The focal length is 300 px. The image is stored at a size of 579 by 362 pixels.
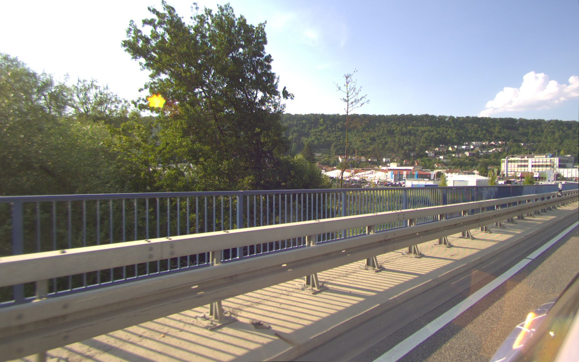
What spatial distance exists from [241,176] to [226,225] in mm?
4087

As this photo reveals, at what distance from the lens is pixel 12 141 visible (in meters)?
12.0

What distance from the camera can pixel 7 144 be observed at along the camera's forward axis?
37.8 ft

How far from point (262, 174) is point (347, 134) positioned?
8.64 m

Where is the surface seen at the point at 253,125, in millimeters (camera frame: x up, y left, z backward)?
(2927, 1895, -17550)

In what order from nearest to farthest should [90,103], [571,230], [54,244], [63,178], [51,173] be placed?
[571,230], [54,244], [63,178], [51,173], [90,103]

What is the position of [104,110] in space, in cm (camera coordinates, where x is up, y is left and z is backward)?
(803, 2257, -3731)

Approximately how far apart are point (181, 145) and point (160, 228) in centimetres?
358

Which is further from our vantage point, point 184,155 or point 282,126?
point 282,126

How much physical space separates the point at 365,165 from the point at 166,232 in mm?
13406

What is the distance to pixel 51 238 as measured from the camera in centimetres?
1309

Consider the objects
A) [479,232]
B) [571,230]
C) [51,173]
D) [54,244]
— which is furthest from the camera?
[51,173]

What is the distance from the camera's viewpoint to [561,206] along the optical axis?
50.1 ft

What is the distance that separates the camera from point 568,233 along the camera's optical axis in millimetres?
8272

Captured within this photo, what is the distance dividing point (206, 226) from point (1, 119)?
9.17m

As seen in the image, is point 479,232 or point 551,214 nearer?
point 479,232

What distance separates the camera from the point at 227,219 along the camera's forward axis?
13602 millimetres

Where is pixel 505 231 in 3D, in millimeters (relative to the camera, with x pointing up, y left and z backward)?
(-1377, -5872, -7999)

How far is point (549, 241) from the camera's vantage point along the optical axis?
23.4 ft

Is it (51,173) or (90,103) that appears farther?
(90,103)

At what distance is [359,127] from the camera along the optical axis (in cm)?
2057

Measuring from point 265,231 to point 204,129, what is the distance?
25.2 feet

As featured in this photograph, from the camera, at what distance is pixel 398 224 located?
7372 mm
